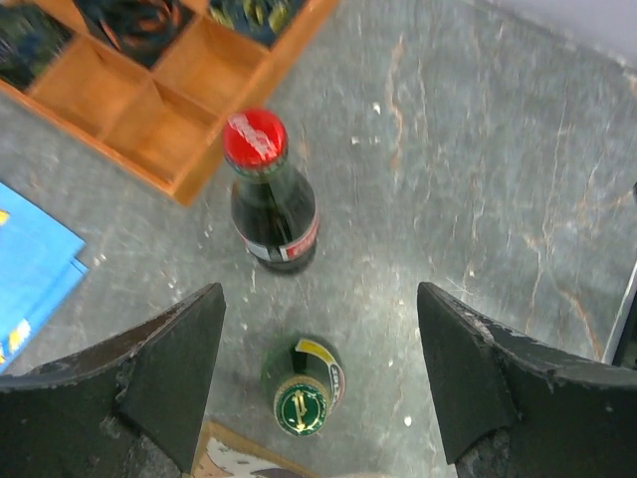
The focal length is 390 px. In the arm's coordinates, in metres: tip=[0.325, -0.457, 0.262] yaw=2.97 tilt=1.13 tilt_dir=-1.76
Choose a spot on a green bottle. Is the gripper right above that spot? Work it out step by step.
Green bottle: at (303, 390)
Spot straight below the gripper: (313, 318)
Error right in the image: about -0.006 m
Error up in the image: about -0.045 m
Image right, in the arm's axes = (cos(yaw), sin(yaw)) = (cos(2.97), sin(2.97)) = (-0.985, 0.171)
Image up, in the arm's axes = (-sin(yaw), cos(yaw)) = (-0.171, -0.985)
Move = error right * image right + error up * image up = -0.006 * (-0.985, 0.171) + (-0.045) * (-0.171, -0.985) = (0.014, 0.043) m
New position = tip + move = (0.325, -0.457) + (0.014, 0.043) = (0.339, -0.414) m
Distance to move = sqrt(0.014^2 + 0.043^2) = 0.045 m
Lined up (within 0.02 m)? 0.045 >= 0.02, so no
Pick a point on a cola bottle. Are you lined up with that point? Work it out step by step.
Cola bottle: at (273, 214)
Spot straight below the gripper: (313, 318)
Error right in the image: about -0.023 m
Error up in the image: about 0.047 m
Image right, in the arm's axes = (cos(yaw), sin(yaw)) = (cos(2.97), sin(2.97)) = (-0.985, 0.171)
Image up, in the arm's axes = (-sin(yaw), cos(yaw)) = (-0.171, -0.985)
Move = error right * image right + error up * image up = -0.023 * (-0.985, 0.171) + 0.047 * (-0.171, -0.985) = (0.015, -0.050) m
New position = tip + move = (0.325, -0.457) + (0.015, -0.050) = (0.340, -0.507) m
Distance to move = sqrt(0.015^2 + (-0.050)^2) = 0.052 m
Lined up (within 0.02 m)? 0.052 >= 0.02, so no
